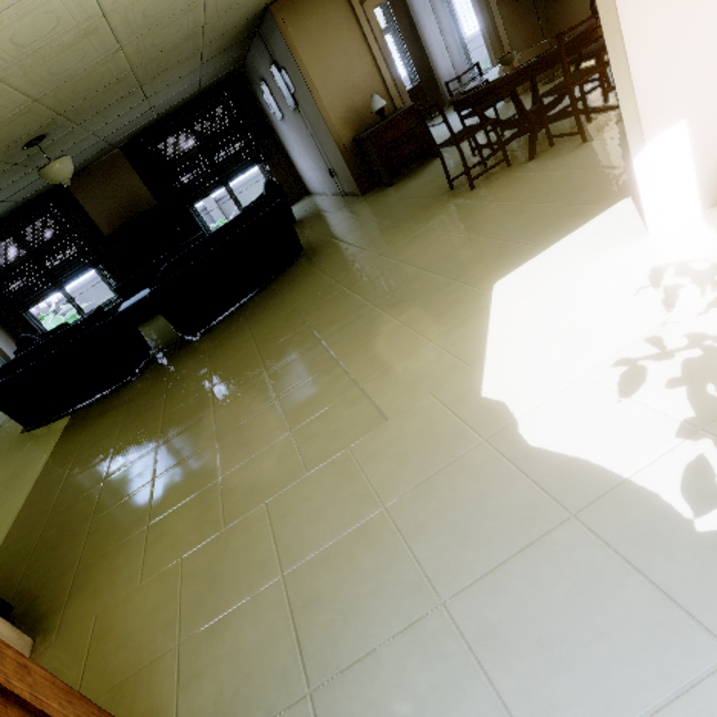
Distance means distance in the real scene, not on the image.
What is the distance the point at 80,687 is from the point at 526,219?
3.90 metres

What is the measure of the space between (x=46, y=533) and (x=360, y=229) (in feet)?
15.2

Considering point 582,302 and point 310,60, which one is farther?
point 310,60

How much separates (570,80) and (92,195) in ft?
30.9

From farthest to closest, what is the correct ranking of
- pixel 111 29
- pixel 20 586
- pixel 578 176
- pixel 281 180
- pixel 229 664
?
1. pixel 281 180
2. pixel 111 29
3. pixel 578 176
4. pixel 20 586
5. pixel 229 664

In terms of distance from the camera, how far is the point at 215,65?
27.7ft

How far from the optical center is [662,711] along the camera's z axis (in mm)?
1072

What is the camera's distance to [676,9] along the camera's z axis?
230 centimetres

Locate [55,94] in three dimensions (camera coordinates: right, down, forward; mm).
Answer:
(-3126, -2705, 5059)

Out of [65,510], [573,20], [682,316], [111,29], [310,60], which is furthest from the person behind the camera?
[573,20]

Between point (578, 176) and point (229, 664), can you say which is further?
point (578, 176)

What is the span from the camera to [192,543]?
95.6 inches

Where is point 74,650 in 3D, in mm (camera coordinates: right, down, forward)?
(-1335, 1372, 2170)

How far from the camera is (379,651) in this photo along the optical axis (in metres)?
1.48

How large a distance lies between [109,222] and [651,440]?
1125cm

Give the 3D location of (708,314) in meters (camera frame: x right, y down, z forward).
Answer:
(1.40, -0.17, 2.04)

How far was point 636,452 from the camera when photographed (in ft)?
5.44

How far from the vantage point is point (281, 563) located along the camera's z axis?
2008 millimetres

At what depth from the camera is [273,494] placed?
2.45 m

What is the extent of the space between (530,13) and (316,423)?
27.0 feet

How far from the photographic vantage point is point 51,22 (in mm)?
3621

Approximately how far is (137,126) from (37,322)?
15.9 ft

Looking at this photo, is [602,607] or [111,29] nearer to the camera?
[602,607]
